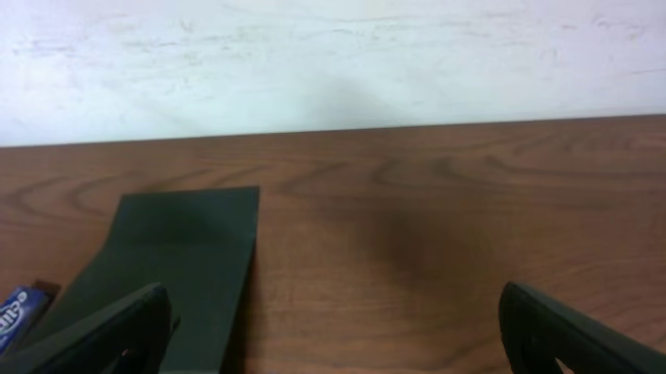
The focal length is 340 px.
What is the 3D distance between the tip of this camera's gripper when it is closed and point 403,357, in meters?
0.308

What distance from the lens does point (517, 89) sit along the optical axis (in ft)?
1.691

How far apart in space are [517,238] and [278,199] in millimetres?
313

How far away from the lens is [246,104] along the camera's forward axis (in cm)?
51.6

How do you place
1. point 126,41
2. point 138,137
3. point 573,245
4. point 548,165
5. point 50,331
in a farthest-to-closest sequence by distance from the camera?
1. point 138,137
2. point 548,165
3. point 126,41
4. point 573,245
5. point 50,331

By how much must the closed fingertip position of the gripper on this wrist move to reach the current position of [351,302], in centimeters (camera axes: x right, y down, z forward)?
(2.5, 10.0, 29.2)

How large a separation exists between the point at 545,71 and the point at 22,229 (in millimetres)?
777

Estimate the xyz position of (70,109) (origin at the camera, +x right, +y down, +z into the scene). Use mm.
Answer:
(-398, -116, 512)

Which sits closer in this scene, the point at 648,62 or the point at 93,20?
the point at 93,20

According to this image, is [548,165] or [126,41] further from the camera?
[548,165]

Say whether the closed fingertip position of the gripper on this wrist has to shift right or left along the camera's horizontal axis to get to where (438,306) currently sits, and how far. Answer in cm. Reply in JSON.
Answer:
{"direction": "right", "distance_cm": 12.3}

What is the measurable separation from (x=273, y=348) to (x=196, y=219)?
19.7cm

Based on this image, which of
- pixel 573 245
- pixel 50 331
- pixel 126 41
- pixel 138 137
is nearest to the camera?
pixel 50 331

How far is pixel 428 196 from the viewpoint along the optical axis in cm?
45.9

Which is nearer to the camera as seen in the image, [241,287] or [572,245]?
[241,287]

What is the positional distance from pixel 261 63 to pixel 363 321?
0.359 metres

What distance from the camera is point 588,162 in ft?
1.569

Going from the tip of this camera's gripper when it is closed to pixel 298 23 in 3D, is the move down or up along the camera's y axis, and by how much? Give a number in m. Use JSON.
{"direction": "up", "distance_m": 0.242}

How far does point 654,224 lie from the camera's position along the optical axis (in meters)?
0.421

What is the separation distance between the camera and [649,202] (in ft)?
1.441

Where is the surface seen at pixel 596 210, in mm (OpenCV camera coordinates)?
(349, 33, 436)

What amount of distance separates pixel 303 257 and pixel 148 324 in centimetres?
33.8

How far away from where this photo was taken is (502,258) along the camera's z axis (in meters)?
0.407

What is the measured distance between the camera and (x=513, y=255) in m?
0.408

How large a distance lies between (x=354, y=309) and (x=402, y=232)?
11.5cm

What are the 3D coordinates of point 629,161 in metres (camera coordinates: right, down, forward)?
(0.425, -0.034, 0.475)

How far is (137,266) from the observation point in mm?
399
